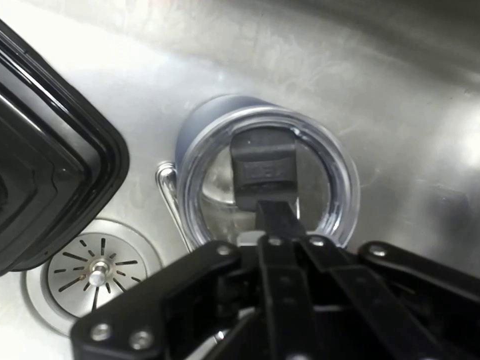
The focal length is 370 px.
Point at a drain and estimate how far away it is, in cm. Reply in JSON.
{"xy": [107, 260], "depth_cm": 29.8}
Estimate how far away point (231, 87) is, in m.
0.27
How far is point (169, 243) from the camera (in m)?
0.30
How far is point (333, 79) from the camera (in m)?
0.27
